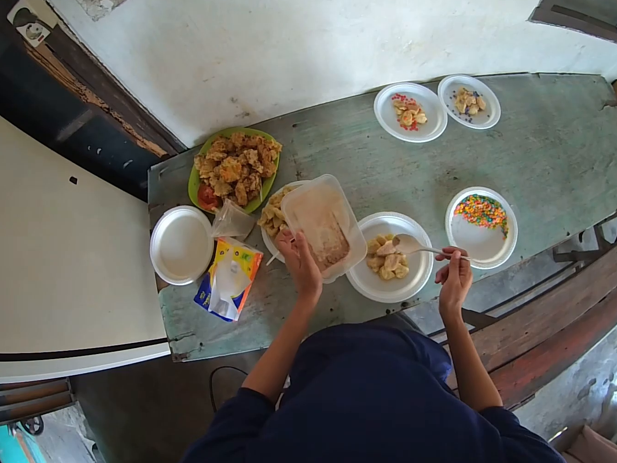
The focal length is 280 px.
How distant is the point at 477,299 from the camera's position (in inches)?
51.36

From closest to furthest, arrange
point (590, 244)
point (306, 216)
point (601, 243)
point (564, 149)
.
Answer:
point (306, 216) → point (564, 149) → point (601, 243) → point (590, 244)

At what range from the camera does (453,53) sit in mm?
601

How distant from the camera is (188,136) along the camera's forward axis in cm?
72.2

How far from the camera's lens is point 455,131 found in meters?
0.69

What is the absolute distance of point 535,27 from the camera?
0.45 metres

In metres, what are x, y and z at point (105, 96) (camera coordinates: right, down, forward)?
(-0.477, -0.298, 0.466)

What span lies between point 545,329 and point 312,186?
0.99 meters

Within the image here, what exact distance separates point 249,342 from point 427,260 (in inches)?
18.50

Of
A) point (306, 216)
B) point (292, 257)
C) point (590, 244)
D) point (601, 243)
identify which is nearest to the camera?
point (292, 257)

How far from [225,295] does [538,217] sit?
86.0 centimetres

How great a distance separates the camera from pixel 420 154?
0.69 metres

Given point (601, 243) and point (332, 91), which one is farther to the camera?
point (601, 243)

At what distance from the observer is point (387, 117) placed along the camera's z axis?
0.71 metres

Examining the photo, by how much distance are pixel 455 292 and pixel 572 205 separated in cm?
63.2

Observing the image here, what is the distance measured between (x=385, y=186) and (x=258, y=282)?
39.2 centimetres

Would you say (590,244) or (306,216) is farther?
(590,244)

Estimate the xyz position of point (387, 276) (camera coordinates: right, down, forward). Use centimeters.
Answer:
(17.9, 10.4, 62.2)

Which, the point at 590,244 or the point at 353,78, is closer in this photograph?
the point at 353,78

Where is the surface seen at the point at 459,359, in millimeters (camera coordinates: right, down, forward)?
(238, 210, 375)

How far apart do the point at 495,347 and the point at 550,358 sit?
0.926 ft

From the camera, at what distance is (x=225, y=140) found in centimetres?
72.9

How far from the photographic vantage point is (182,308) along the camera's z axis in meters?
0.69
